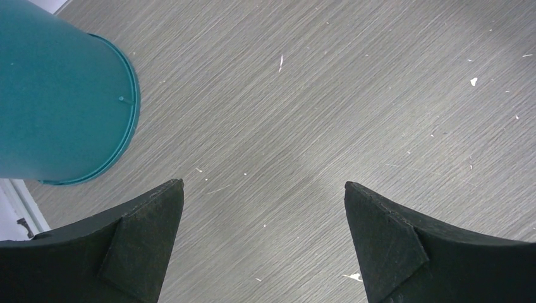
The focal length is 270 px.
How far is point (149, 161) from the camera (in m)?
0.397
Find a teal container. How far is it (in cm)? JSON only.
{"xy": [69, 86], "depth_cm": 30.4}
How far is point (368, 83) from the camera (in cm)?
35.3
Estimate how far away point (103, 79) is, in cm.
35.3
